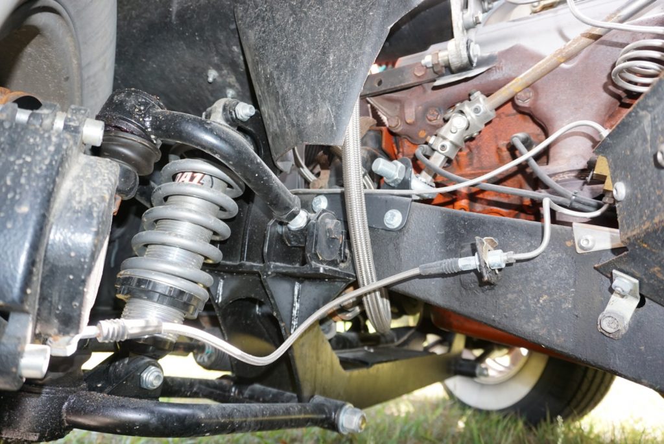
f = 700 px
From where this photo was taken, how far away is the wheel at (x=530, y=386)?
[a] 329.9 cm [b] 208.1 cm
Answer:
b
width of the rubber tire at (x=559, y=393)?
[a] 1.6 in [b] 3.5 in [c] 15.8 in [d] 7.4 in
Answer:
d
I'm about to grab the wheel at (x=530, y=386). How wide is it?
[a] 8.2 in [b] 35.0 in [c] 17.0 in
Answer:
a
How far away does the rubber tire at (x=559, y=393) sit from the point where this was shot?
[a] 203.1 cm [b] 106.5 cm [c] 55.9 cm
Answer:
a
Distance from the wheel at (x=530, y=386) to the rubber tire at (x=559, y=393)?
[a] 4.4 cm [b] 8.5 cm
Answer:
b
